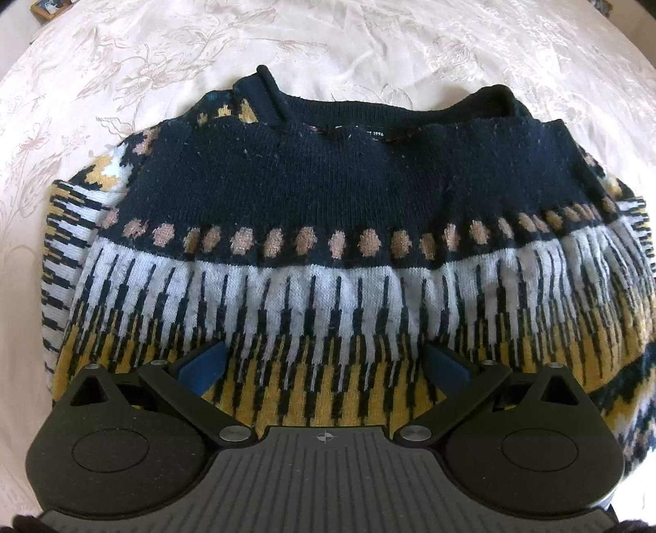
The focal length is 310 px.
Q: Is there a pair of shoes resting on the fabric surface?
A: No, there are no shoes in view.
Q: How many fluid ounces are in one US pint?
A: 16 fluid ounces
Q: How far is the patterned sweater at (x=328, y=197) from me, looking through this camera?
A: 141 mm from the camera.
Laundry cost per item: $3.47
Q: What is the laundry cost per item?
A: $3.47
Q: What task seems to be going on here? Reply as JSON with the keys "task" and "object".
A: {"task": "handling or folding a garment", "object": "patterned knit sweater"}
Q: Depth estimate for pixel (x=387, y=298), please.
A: About 130 mm from the camera.
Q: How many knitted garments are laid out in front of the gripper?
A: Just one
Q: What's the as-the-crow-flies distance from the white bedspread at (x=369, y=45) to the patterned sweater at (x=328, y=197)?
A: About 180 mm, straight-line.
